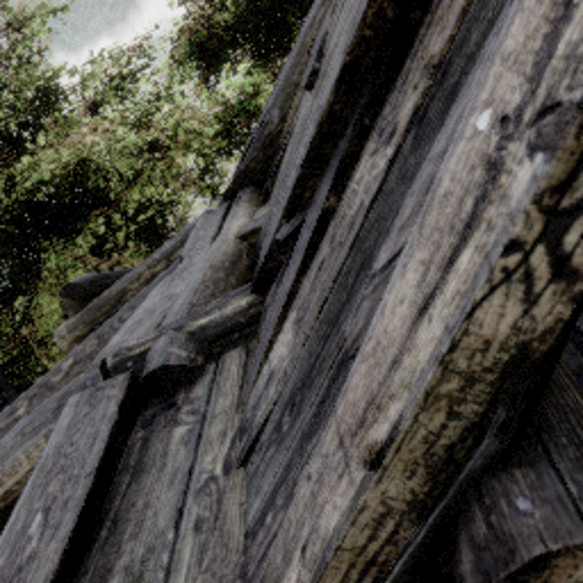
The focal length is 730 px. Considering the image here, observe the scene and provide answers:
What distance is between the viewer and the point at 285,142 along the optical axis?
625 centimetres

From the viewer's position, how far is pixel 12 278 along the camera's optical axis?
17.6 metres

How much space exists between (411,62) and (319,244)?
580 mm

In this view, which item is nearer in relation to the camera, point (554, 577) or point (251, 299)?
point (554, 577)

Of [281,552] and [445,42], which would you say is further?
[445,42]

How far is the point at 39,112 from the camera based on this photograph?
59.7ft

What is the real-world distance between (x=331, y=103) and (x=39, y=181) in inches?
476

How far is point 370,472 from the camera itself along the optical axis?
951mm

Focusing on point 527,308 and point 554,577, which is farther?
point 527,308

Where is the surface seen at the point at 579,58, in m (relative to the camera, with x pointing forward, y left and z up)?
(0.83, -0.27, 0.22)

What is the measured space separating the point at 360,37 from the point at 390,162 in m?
0.48

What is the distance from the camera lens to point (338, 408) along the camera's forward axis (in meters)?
1.28

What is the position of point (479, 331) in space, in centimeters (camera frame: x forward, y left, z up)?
(85, -20, -5)

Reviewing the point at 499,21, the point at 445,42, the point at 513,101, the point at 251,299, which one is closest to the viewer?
the point at 513,101

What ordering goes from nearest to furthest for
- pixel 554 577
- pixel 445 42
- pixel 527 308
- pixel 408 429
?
1. pixel 554 577
2. pixel 527 308
3. pixel 408 429
4. pixel 445 42

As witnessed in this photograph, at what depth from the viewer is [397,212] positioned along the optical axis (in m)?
1.72

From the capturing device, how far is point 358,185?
2.21m

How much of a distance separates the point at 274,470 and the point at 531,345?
44.7 inches

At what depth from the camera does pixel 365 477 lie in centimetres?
96

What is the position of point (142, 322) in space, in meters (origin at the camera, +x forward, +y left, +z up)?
(4.40, 0.92, -0.20)

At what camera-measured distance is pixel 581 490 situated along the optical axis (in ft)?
2.65

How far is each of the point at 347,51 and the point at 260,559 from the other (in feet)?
4.86

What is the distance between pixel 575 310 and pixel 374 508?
33 centimetres
